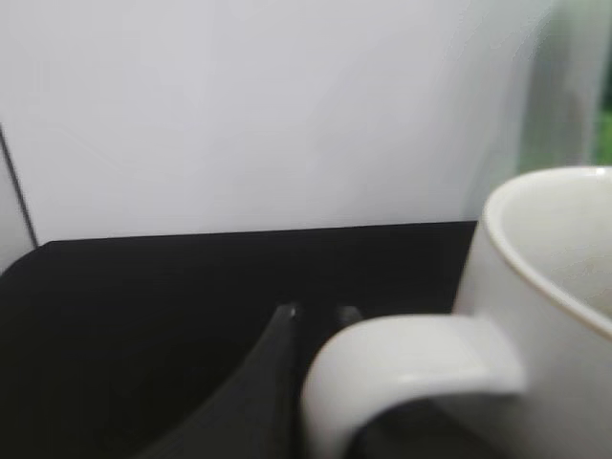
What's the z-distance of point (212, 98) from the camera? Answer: ~30.9cm
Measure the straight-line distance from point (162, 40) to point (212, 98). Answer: ~4.5cm
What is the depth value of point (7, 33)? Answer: ~28.5cm
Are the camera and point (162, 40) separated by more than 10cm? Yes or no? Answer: yes
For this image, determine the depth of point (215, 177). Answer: ~33.4cm
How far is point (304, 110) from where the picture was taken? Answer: ~31.5cm
